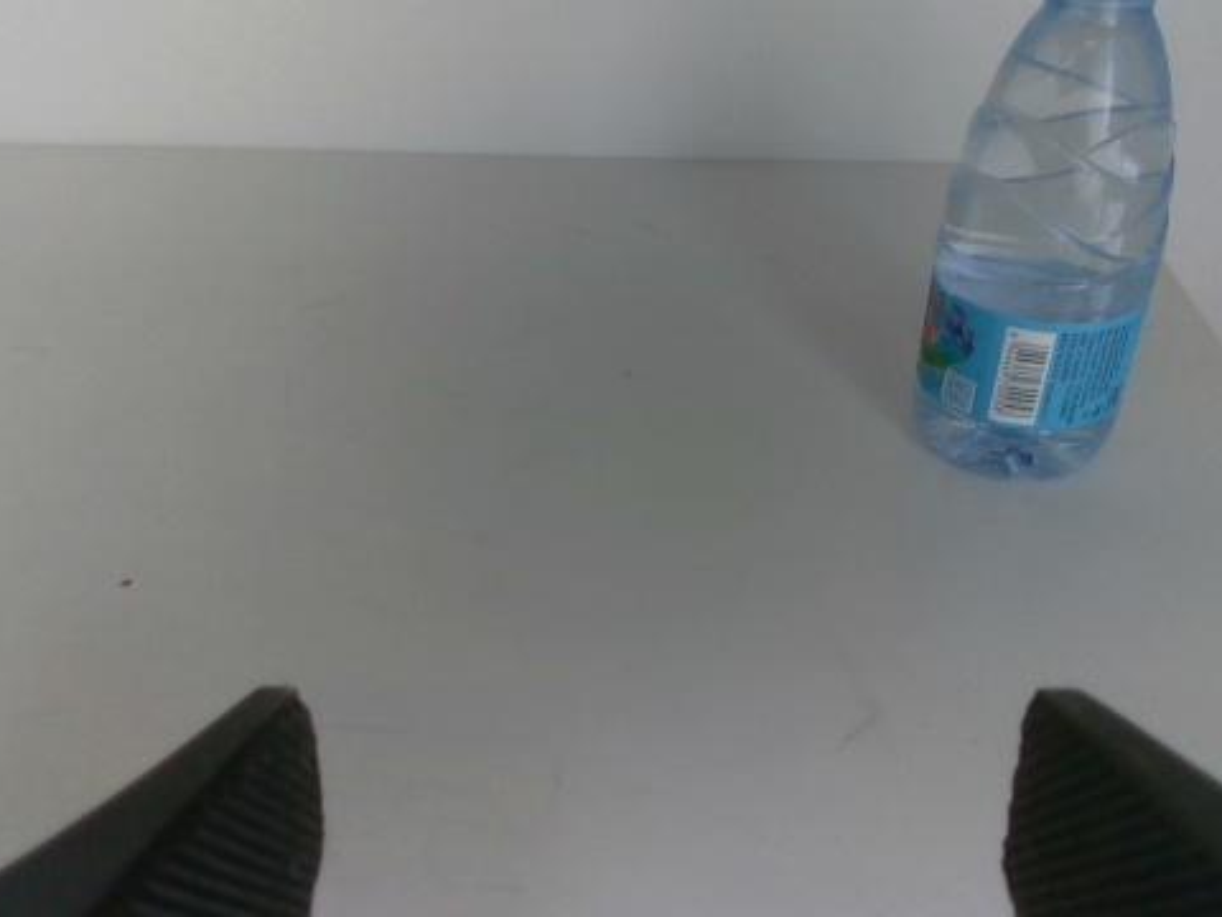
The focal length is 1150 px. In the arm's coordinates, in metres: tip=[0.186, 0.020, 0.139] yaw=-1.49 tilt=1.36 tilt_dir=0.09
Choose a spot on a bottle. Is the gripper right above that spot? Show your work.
Bottle: pixel (1060, 187)
Where the gripper would land: below the picture
Error right in the picture ≈ 0.117 m
Error up in the picture ≈ 0.232 m
Picture right, in the arm's axes = (cos(yaw), sin(yaw)) = (cos(-1.49), sin(-1.49)) = (0.081, -0.997)
Picture up, in the arm's axes = (-sin(yaw), cos(yaw)) = (0.997, 0.081)
Move = error right × picture right + error up × picture up = 0.117 × (0.081, -0.997) + 0.232 × (0.997, 0.081) = (0.241, -0.098) m
New position = tip + move = (0.186, 0.020) + (0.241, -0.098) = (0.427, -0.078) m
Length of the move = √(0.241² + (-0.098)²) = 0.260 m
Lined up (within 0.02 m)? 0.260 ≥ 0.02, so no
